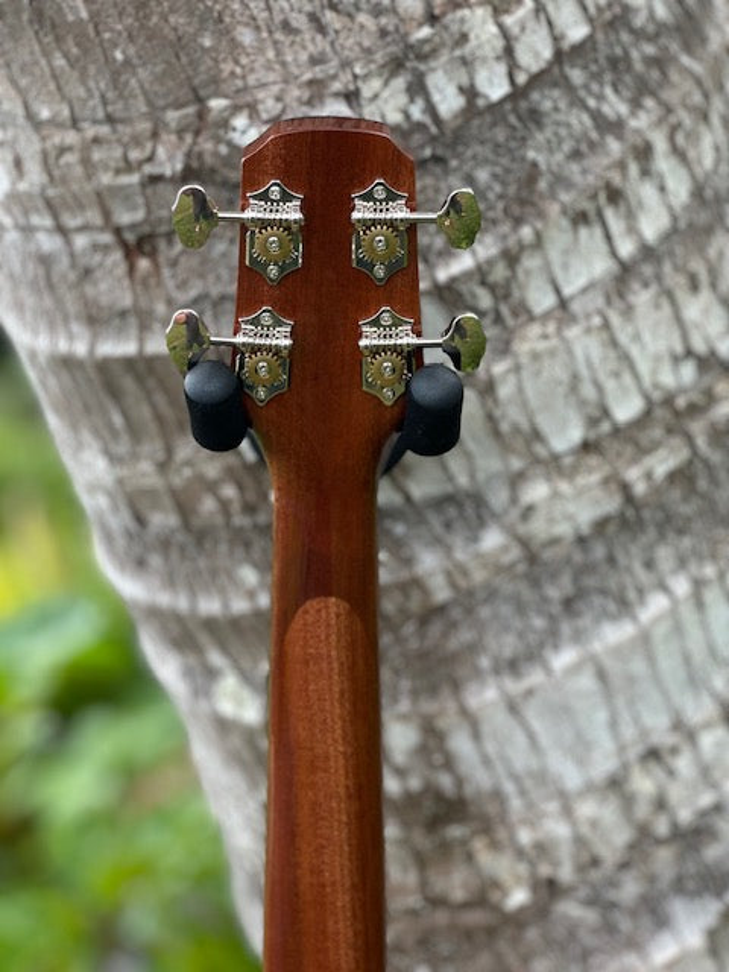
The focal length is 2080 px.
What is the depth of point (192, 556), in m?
0.831
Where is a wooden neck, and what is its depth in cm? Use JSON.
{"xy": [324, 734], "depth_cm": 73.0}
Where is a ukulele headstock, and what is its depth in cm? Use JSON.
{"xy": [319, 298], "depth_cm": 70.5}
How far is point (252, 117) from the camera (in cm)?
73.5
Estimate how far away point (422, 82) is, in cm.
73.3
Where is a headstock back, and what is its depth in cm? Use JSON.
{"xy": [324, 295], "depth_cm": 70.5}
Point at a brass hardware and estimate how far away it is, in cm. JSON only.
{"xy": [258, 222], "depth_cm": 69.7}
